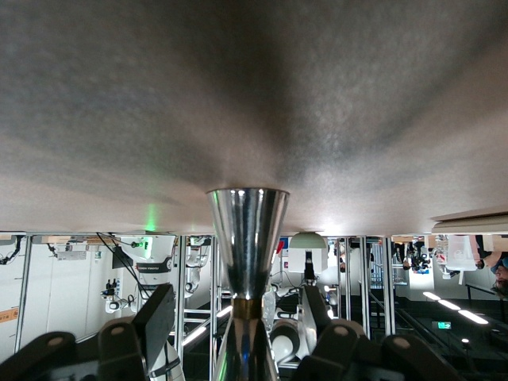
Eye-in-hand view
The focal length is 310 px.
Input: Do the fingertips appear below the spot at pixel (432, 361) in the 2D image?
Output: no
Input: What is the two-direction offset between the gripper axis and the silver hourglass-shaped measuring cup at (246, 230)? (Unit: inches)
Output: right: 0 inches; up: 2 inches
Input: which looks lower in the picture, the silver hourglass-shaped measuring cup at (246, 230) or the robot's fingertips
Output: the robot's fingertips
